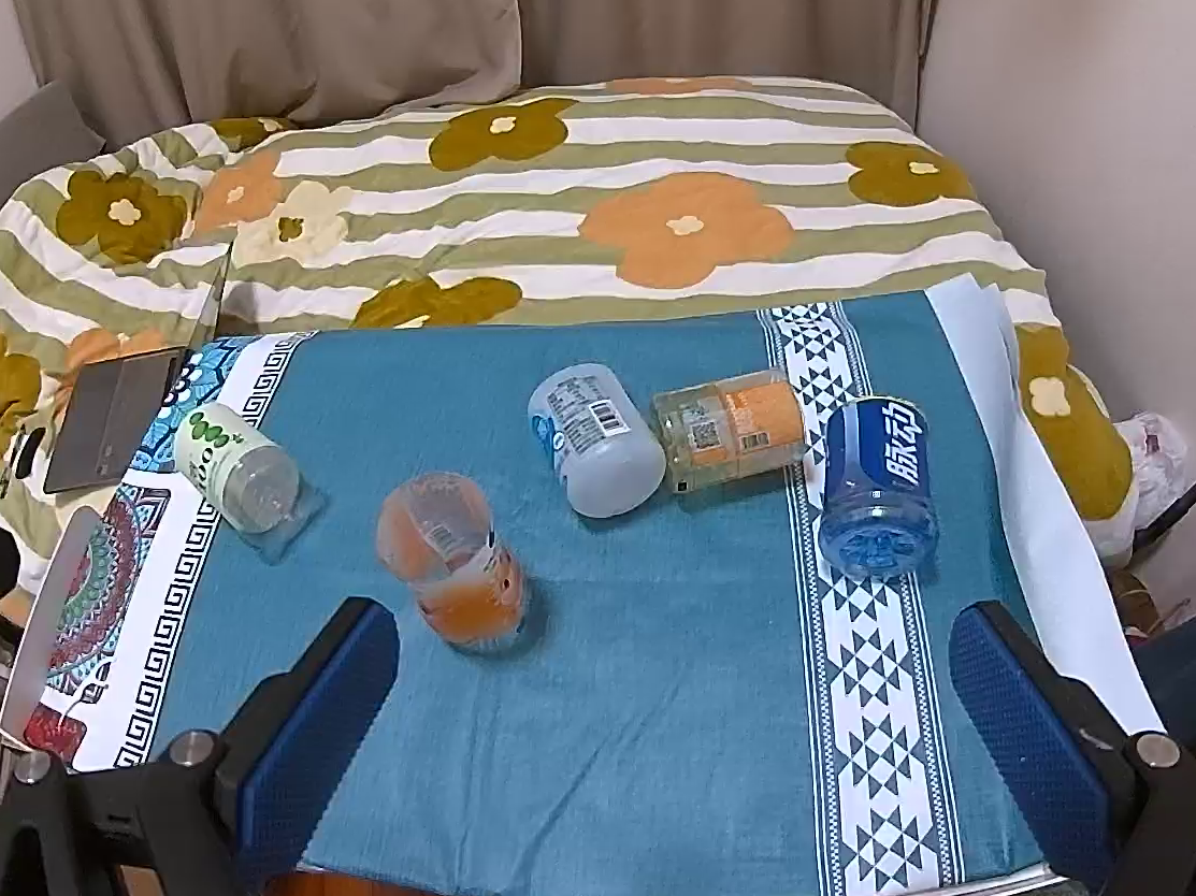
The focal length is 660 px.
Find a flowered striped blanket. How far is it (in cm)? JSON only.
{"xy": [560, 193], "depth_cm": 96.3}
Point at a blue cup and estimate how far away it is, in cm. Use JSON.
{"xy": [877, 483], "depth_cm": 32.5}
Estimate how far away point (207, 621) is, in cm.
33.7
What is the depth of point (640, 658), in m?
0.330
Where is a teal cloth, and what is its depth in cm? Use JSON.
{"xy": [667, 709], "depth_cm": 31.2}
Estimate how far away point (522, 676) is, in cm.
32.4
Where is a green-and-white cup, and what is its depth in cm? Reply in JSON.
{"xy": [238, 467], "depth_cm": 34.4}
